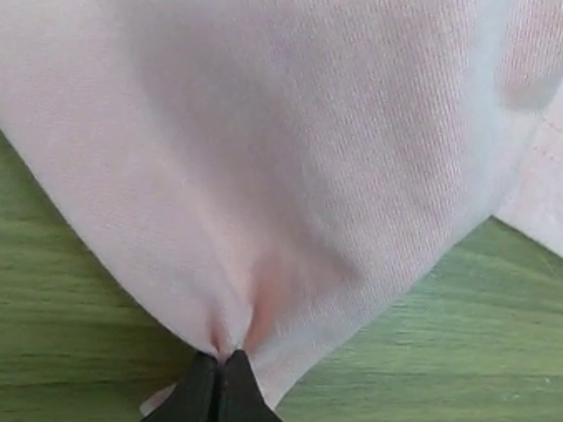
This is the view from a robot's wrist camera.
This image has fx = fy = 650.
### Between the spot at pixel (377, 39) and the cloth seen at (346, 97), how far is it (inches)? Number only.
0.5

### Guess how far the cloth seen at (346, 97) is from the lens. (in inches) Number only.
5.2

### How far is the spot at pixel (186, 118) from where the picture was taken (inches)? Number only.
5.2

### Could you estimate how far the spot at pixel (88, 195) is from the camera (inches)? Number only.
5.1

### Measure the straight-line distance from the spot at pixel (402, 163) to the spot at pixel (88, 195). (in inches) Number only.
2.5

### How far are the spot at pixel (50, 349) and the spot at pixel (105, 73) from each other (inches)? Number only.
2.4

### How far does the spot at pixel (48, 40) lie from the point of view of this shot (inches)? Number only.
4.8

### How far is the spot at pixel (105, 73) from where the picture was taken (inches)? Number only.
5.0

